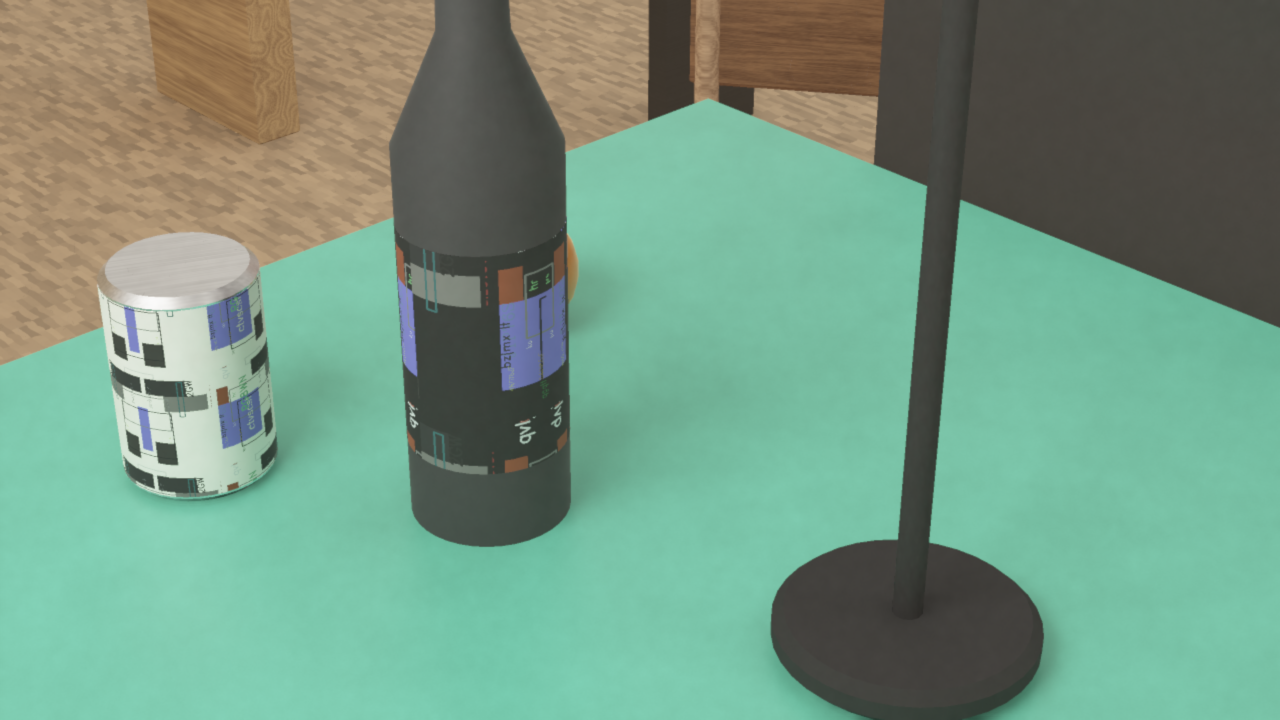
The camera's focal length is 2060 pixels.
depth margin the spot at (x=417, y=50) over the can seen at (x=189, y=365) ... 119.7 inches.
range delta the spot at (x=781, y=39) minus the spot at (x=250, y=365) ... 54.3 inches.
camera-to-spot at (x=1171, y=664) distance ... 34.4 inches.
the spot at (x=1082, y=36) depth from viewpoint ... 55.2 inches.
